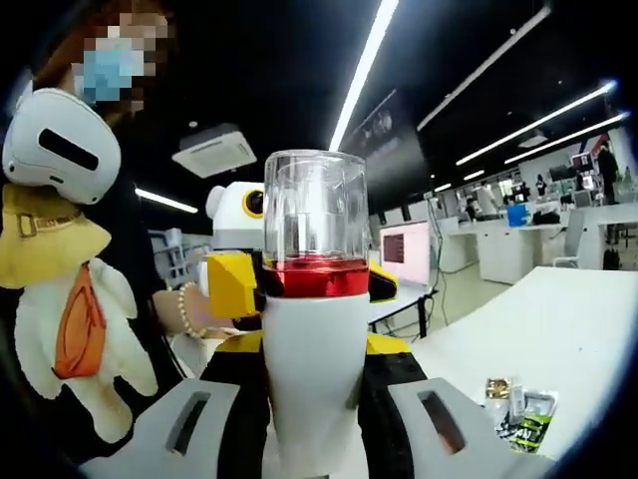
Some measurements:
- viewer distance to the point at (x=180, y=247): 4901 mm.
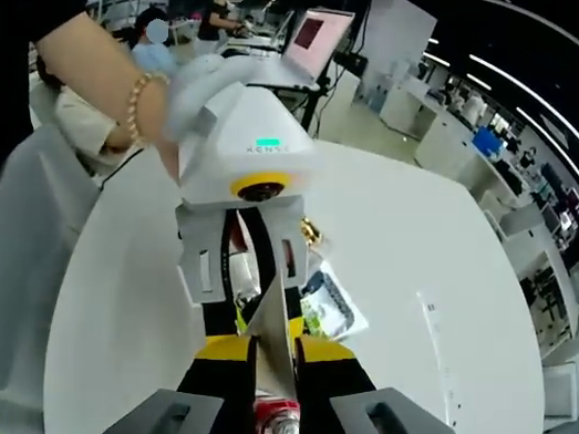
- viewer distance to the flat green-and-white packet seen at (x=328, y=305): 302 mm.
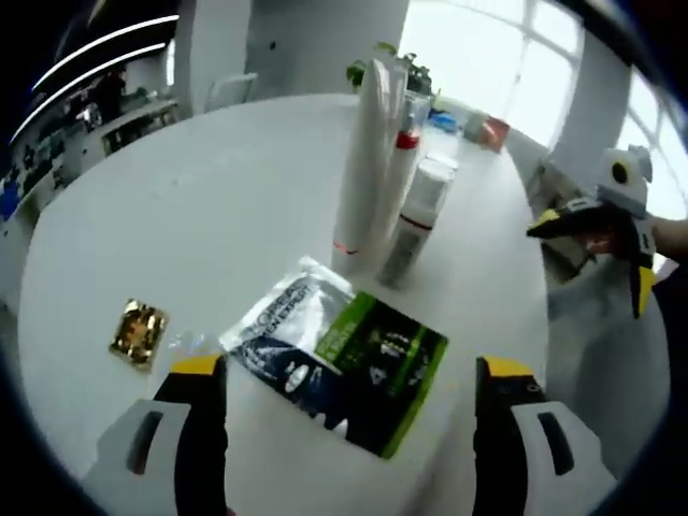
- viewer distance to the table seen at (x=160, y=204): 253 mm.
